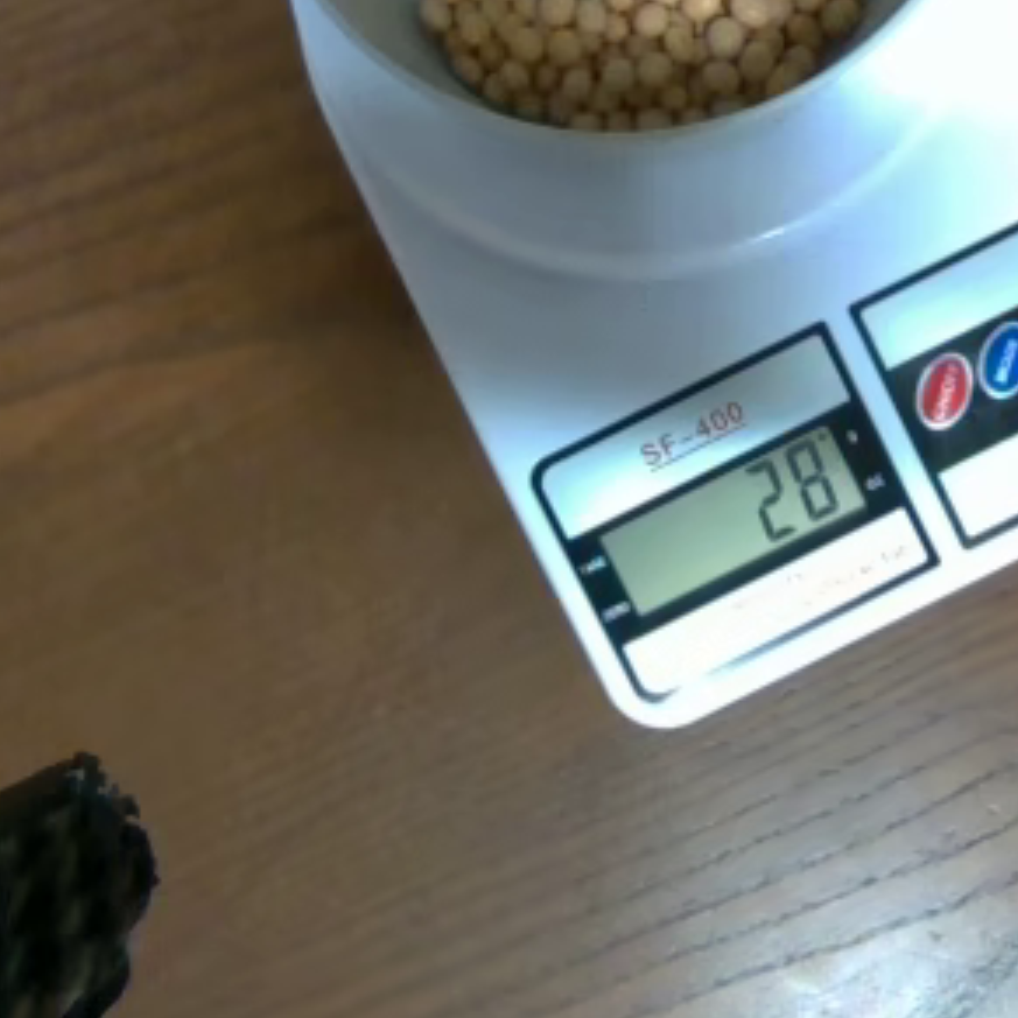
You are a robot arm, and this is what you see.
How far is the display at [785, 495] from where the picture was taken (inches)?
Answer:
It's roughly 9.2 in from the lens.
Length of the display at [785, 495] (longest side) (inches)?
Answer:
About 2.0 in, I think.
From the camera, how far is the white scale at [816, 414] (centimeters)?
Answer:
23.2 cm, roughly.
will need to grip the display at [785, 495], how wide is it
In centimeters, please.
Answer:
It measures about 1.8 cm.
